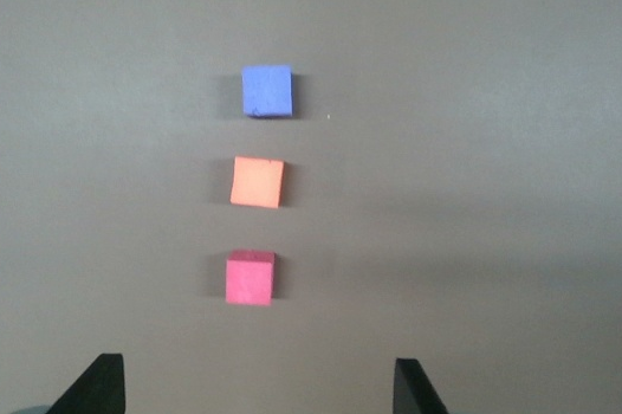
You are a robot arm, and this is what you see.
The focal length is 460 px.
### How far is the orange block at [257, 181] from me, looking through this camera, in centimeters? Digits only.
59.6

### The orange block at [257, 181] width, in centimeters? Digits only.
6.1

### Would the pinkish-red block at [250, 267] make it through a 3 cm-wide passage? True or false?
false

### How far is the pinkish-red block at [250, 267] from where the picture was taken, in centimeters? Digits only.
60.9

